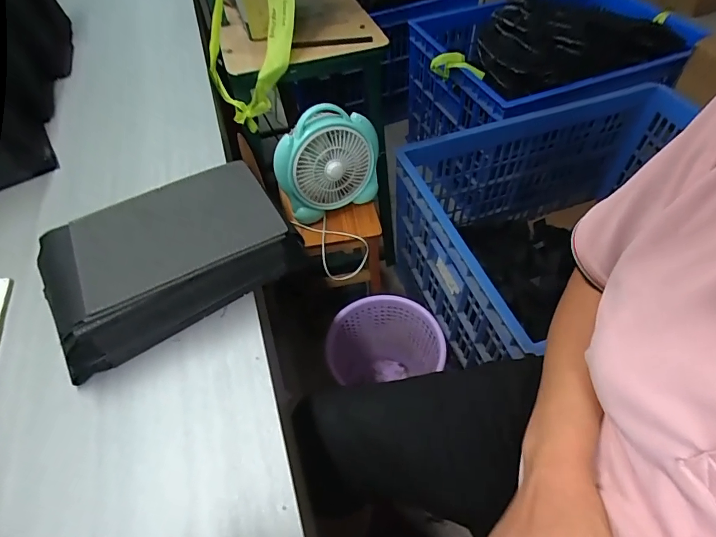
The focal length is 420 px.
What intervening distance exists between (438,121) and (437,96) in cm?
14.6

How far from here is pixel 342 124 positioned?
88.3 cm

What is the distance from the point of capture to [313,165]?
2.976 ft

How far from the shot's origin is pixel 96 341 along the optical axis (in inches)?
17.02

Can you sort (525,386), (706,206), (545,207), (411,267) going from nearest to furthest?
(706,206), (525,386), (411,267), (545,207)

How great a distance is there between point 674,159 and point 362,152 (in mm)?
715

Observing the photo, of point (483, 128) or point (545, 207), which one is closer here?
point (483, 128)

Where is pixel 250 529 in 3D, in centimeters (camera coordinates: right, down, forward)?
(-9.3, 22.5, 36.4)

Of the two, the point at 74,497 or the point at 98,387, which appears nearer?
the point at 74,497

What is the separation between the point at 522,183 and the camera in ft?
4.351

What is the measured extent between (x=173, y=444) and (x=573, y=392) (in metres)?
0.367

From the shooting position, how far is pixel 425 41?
4.906 feet

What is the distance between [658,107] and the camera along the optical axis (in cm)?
119.1

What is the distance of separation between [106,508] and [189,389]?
4.73 inches

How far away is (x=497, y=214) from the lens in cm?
135.7

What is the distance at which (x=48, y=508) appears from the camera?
0.378 m

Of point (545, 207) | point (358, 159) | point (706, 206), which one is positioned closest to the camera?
point (706, 206)

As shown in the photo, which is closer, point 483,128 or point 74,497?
point 74,497

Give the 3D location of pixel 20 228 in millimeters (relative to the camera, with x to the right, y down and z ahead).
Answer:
(-491, -59, 615)

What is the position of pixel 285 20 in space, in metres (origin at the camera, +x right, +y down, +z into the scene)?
(-0.142, -0.486, 0.829)

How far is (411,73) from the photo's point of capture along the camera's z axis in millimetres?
1582

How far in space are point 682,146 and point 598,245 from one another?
10.5 cm

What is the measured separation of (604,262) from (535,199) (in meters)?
1.178
